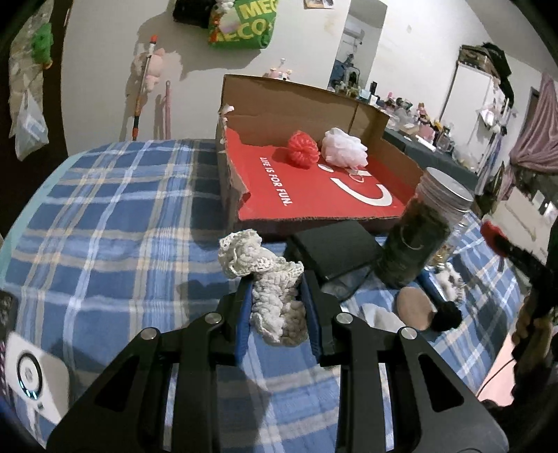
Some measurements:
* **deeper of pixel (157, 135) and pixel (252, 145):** pixel (157, 135)
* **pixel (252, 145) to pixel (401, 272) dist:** 34 cm
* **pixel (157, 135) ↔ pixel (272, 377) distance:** 133 cm
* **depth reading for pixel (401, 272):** 19 cm
